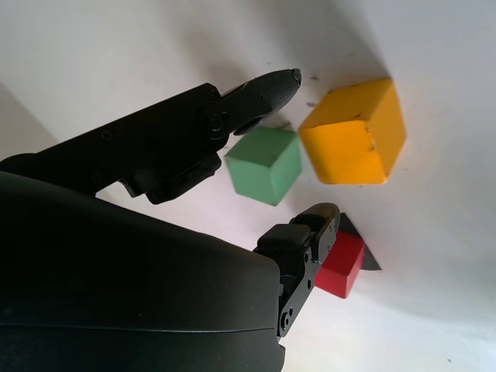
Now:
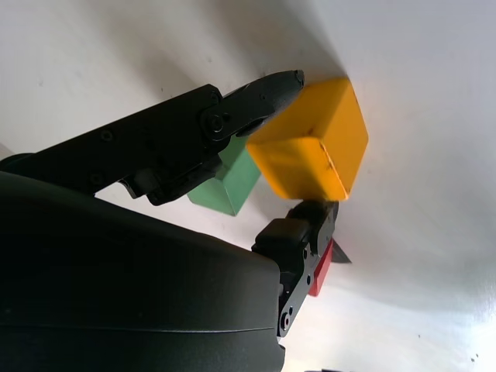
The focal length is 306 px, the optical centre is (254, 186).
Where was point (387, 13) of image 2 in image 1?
[429, 20]
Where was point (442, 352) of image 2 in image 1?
out of view
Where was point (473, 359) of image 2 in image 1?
out of view
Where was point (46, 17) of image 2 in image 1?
[133, 27]
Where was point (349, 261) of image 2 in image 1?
[379, 268]
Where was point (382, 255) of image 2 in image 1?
[413, 260]
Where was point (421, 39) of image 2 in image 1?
[459, 42]
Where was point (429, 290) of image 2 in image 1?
[461, 302]
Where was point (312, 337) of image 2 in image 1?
[333, 360]
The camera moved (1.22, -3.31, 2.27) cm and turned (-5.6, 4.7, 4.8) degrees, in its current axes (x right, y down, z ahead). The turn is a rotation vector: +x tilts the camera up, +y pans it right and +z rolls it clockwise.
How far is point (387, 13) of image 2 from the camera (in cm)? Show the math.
Match in image 1: (429, 20)
Lens distortion: small
Corrected for the turn = (429, 20) rotated by (5.6, -4.7, -4.8) degrees = (391, -27)
Disparity in y = -27 - 13 = -40 px
Pixels from centre = -27 - 186 = -213 px
Depth = (focal length * move down - pixels from centre * move ahead) / disparity = (306 * (-3.31) - (-213) * 2.27) / (-40) = (-1012.86 - (-483.51)) / (-40) = -529.35 / (-40) = 13.2 cm
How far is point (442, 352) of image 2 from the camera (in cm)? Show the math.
Match in image 1: out of view, so can't triangulate
Depth ~ 37.9 cm
